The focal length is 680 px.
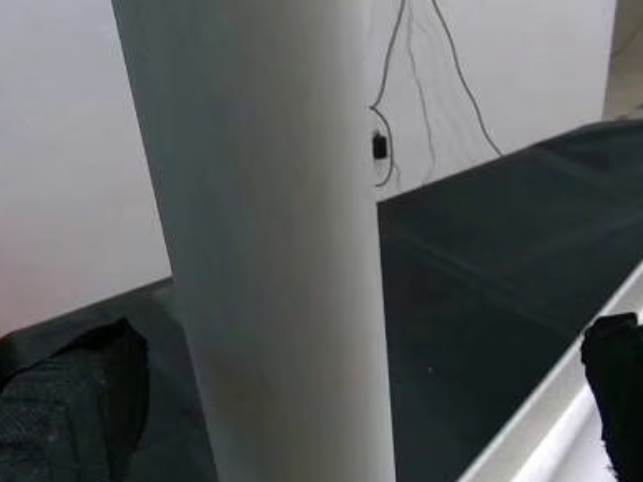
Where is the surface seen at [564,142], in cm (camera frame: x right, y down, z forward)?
(23.3, -9.5, 65.8)

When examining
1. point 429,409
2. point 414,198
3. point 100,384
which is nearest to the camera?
point 100,384

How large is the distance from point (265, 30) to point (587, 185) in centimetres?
53.2

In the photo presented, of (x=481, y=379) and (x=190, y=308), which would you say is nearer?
(x=190, y=308)

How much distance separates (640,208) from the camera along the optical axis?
1.708 feet

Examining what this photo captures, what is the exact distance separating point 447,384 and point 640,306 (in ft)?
0.36

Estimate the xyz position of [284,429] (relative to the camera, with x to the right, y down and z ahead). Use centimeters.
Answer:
(-0.6, 3.0, 10.3)

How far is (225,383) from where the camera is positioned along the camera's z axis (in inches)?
4.08

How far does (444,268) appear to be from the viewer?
45.6 centimetres

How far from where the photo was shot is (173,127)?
0.09 meters

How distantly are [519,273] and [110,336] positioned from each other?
0.39 meters

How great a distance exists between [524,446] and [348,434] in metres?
0.19

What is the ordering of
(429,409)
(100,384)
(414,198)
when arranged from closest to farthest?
(100,384)
(429,409)
(414,198)

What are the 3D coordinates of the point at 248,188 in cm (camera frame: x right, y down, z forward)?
(-1.0, -0.7, 9.1)

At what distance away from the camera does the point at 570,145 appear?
0.65m

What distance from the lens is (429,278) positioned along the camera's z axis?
446 mm

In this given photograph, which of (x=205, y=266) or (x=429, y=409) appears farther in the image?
(x=429, y=409)

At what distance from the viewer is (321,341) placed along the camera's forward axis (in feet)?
0.33

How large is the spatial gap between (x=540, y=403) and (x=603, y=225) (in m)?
0.26

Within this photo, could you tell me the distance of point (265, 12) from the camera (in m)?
0.08

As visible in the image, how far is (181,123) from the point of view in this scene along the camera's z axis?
89 mm

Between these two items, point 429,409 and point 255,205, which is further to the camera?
point 429,409
